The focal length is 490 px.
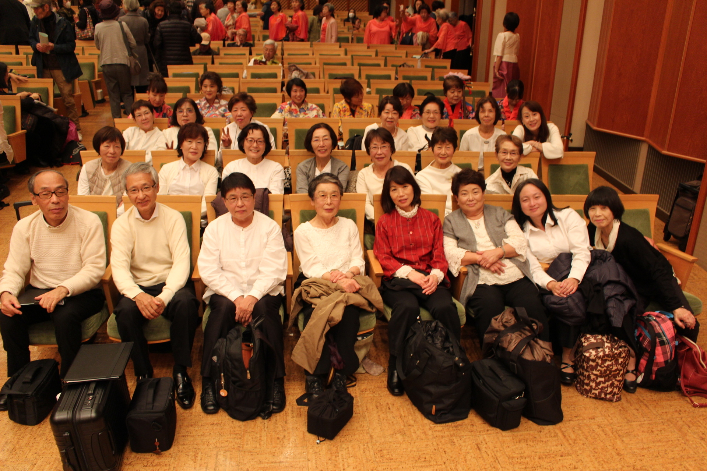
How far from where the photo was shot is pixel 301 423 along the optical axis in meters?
2.19

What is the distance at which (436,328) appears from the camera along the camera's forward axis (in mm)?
2334

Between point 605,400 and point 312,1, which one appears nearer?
point 605,400

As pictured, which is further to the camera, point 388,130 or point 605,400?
point 388,130

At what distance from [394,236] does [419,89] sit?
3641mm

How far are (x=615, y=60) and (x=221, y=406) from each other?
498cm

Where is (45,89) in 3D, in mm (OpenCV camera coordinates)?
(-3302, -1569, 5277)

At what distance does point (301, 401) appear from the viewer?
2.22 meters

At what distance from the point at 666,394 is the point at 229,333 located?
2118mm

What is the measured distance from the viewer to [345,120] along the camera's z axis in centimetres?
420

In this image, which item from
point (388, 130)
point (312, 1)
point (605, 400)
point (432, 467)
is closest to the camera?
point (432, 467)

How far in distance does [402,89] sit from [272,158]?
66.7 inches

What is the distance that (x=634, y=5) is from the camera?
4691 millimetres

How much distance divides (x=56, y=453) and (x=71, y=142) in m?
4.28

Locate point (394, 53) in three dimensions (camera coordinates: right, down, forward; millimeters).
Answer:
(662, -2958, 8016)

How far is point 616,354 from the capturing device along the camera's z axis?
2342 millimetres

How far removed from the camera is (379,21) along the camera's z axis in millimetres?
8844

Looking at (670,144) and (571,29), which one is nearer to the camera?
(670,144)

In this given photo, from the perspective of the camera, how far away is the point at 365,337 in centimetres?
247

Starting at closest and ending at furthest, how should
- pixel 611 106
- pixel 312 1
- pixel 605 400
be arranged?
pixel 605 400 → pixel 611 106 → pixel 312 1

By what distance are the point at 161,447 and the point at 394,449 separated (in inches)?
37.5

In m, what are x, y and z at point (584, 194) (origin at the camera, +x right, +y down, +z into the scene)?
(1.67, -0.30, 3.55)

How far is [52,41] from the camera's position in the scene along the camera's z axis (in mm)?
5508
